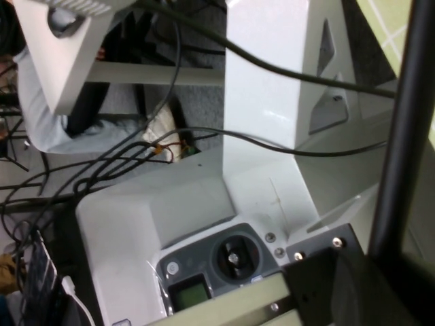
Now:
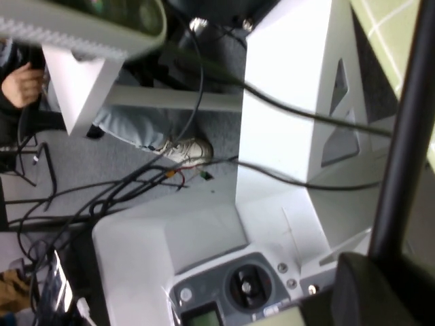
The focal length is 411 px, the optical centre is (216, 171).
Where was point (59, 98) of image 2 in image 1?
[41, 75]
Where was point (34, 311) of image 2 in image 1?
[21, 292]
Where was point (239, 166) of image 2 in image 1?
[225, 136]
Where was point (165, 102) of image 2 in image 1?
[151, 77]
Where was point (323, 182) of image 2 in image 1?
[312, 149]
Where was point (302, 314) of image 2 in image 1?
[285, 280]
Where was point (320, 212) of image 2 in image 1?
[308, 180]
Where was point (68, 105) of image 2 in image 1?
[50, 80]
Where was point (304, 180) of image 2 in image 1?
[292, 147]
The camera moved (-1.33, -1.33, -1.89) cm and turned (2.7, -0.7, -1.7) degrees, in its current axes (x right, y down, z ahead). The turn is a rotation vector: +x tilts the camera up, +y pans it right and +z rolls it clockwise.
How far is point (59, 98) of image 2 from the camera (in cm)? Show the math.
In image 1: (41, 75)
Lens distortion: small
Without the rotation = (41, 75) rotated by (-2.7, 0.7, 1.7) degrees = (51, 91)
Shift in x = 51 - 59 = -8 px, too small to triangulate
Depth: about 104.9 cm
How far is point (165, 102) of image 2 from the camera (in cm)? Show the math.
In image 1: (151, 77)
Lens distortion: small
Without the rotation = (151, 77) rotated by (-2.7, 0.7, 1.7) degrees = (159, 96)
Shift in x = 159 - 165 = -6 px, too small to triangulate
Depth: about 119.4 cm
